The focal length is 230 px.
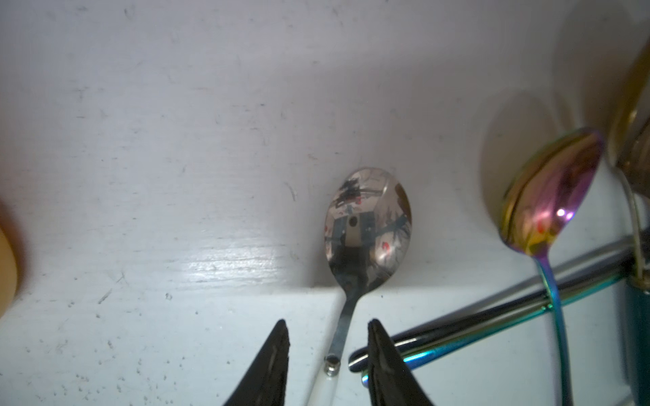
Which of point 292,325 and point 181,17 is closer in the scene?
point 181,17

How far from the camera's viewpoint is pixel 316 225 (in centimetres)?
10.2

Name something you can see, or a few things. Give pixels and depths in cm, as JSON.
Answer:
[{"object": "spoon", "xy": [367, 228], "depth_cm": 9.4}]

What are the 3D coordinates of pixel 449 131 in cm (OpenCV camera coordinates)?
(5.1, -2.6, 9.2)

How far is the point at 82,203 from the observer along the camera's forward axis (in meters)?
0.096

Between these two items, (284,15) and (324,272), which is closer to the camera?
(284,15)

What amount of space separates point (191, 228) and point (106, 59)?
0.215 feet

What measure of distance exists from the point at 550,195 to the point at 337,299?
3.75 inches

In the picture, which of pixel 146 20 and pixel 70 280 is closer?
pixel 146 20

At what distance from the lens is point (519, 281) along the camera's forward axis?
4.38 inches

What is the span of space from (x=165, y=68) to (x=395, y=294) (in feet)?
0.434

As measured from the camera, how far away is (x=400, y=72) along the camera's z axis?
8.6cm

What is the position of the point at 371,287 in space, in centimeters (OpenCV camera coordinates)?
(2.1, 3.4, 9.8)

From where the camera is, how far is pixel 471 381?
0.419 feet

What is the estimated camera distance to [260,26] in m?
0.081

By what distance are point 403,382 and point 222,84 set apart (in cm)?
10.8

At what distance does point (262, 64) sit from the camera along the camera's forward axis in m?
0.084

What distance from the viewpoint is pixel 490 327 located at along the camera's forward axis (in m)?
0.116
